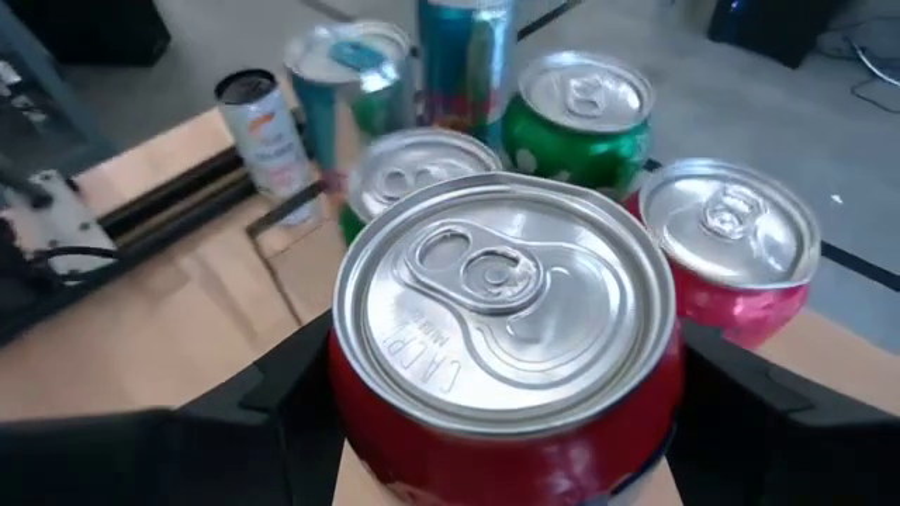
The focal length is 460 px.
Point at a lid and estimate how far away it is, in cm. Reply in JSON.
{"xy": [504, 293], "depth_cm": 7.9}
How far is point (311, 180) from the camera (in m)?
0.496
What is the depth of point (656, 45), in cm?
228.1
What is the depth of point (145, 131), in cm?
183.4
